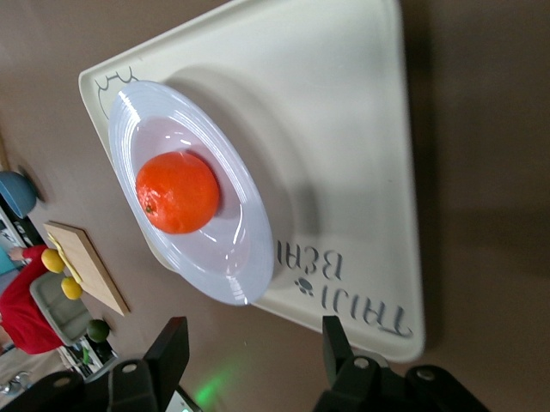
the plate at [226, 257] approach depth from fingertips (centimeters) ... 16.9
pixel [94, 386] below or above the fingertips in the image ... below
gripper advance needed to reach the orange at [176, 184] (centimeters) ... 11.6
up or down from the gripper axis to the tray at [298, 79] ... up
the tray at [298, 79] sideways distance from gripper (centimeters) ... 2.5 right
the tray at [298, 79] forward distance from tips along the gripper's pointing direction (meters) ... 0.058
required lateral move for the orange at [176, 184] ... left
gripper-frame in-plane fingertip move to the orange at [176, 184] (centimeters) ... 7.0 left / 6.5 up
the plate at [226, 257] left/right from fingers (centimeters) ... 3.8 left
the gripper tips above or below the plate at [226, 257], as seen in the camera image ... below
